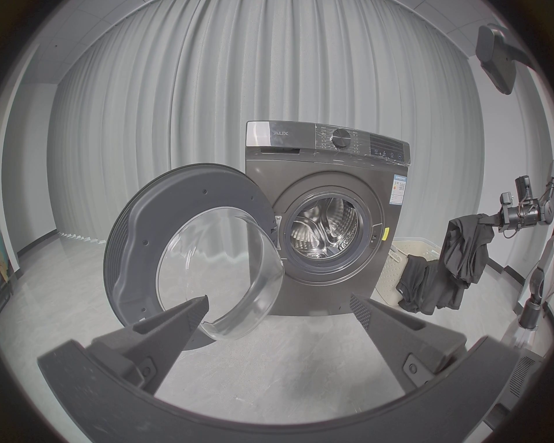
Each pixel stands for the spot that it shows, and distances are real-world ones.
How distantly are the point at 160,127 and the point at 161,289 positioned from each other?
1172 mm

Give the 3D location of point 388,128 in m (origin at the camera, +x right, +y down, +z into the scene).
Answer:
(0.851, -0.711, 0.873)

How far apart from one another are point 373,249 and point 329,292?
0.271 m

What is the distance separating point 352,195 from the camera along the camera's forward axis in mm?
492

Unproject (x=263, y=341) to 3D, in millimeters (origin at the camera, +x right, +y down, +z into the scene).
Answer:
(-61, 539, 563)

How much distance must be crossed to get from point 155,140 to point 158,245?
1.124 metres

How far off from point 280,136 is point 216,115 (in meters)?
0.716

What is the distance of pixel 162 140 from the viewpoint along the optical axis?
82.5 cm

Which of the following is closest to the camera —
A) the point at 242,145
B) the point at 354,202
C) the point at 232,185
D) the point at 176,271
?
the point at 176,271

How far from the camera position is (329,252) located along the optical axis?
827 millimetres

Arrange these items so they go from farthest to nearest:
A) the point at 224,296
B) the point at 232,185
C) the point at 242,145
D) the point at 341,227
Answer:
the point at 242,145 > the point at 341,227 > the point at 224,296 > the point at 232,185

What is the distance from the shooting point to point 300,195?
0.502 metres

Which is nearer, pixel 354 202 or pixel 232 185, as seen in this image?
pixel 232 185

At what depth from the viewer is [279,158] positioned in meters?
0.451

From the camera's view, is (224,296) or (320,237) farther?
(320,237)

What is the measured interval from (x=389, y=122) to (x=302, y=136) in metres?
1.020

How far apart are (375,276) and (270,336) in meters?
0.559

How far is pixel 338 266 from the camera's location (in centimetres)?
58.2

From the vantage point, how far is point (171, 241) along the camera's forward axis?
21.7cm

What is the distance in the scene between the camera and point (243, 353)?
19.63 inches

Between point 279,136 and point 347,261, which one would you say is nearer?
point 279,136

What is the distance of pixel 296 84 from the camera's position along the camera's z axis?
78.5cm

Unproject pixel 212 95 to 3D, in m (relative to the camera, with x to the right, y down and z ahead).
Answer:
(-0.425, -0.837, 0.771)
